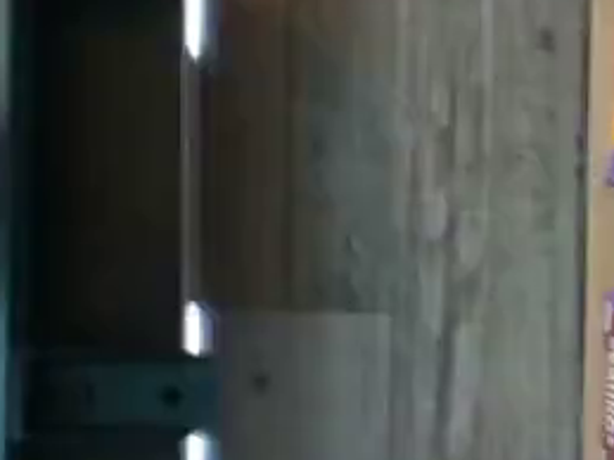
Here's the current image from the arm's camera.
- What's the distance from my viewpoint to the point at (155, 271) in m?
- about 0.74 metres
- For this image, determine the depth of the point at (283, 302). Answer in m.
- about 1.07 metres
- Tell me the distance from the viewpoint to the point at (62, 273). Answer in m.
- about 0.74 metres
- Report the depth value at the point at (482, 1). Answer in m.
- about 1.09 metres
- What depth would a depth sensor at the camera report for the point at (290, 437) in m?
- about 1.06 metres
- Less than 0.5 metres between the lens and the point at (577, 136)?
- no
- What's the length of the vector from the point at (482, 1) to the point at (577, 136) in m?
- about 0.13 metres
